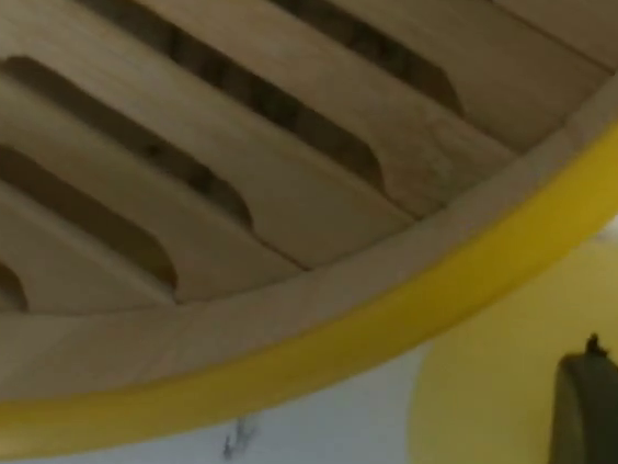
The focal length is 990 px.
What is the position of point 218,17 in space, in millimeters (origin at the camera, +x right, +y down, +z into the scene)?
(-13, -31, 142)

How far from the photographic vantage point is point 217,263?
14.2 cm

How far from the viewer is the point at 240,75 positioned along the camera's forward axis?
0.145 meters

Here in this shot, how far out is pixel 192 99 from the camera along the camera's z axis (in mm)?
143

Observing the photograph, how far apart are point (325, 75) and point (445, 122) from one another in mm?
18

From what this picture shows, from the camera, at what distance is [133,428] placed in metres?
0.108

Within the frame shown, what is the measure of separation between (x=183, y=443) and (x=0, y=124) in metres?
0.077

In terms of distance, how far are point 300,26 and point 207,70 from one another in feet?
0.052

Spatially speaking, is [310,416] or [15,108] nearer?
[15,108]

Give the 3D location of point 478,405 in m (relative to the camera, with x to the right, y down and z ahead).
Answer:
(0.025, 0.026, 0.149)

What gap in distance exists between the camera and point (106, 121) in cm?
14.6

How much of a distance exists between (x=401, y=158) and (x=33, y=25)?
0.058m

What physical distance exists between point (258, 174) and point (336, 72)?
1.8 centimetres

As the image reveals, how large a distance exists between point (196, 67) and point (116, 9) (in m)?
0.015

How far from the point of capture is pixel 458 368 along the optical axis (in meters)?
0.150

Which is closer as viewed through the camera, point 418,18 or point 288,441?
point 418,18

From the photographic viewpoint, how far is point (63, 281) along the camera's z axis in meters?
0.143

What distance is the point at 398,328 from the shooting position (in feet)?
0.333

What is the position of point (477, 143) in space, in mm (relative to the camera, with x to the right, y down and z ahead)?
(23, -12, 135)

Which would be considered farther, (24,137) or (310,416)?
(310,416)

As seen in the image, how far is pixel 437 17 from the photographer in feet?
0.447
